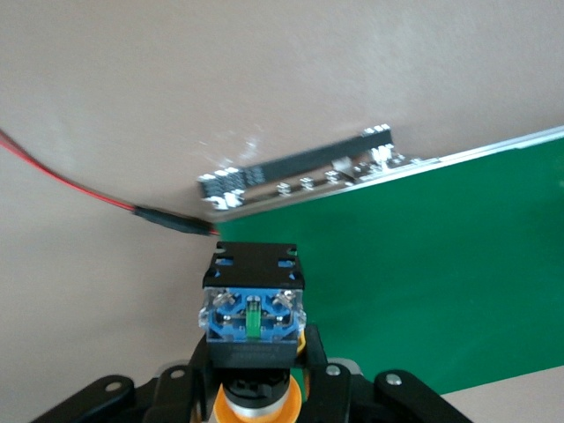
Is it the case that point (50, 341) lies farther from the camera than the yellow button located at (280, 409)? Yep.
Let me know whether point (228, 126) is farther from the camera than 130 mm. Yep.
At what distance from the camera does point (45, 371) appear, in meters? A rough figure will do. 0.29
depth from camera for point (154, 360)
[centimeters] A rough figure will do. 29
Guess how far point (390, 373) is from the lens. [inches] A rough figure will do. 4
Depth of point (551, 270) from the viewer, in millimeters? 205
